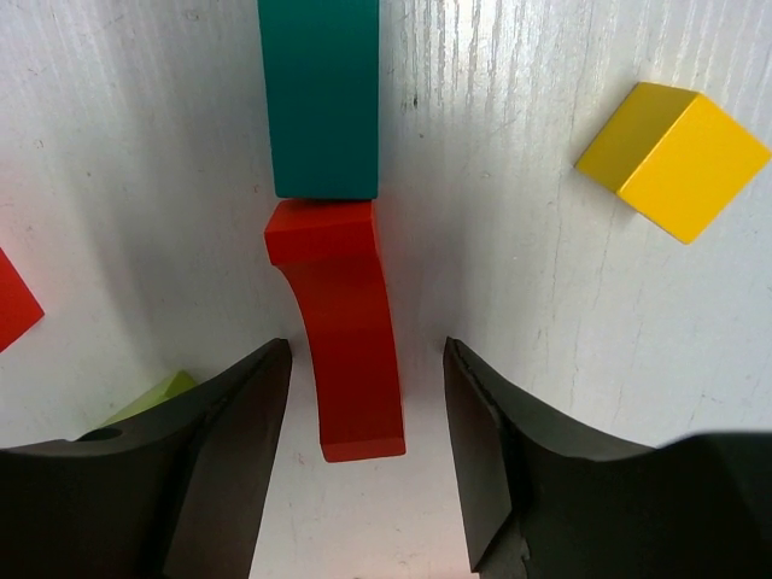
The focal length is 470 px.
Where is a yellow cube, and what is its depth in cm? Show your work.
Pixel: (672, 159)
Edges: (614, 113), (731, 200)
Size in the image = √((731 - 614)² + (200 - 113)²) = 146 px
Actual size ≈ 3.4 cm
Distance from the camera = focal length × actual size / size in the image = 470 × 3.4 / 146 = 10.9 cm
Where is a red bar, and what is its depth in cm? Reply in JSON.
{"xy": [344, 326], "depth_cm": 12.8}
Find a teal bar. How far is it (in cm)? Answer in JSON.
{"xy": [320, 97], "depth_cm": 10.4}
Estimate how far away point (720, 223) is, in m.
0.134
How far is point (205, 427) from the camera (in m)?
0.082
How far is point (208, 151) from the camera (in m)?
0.121
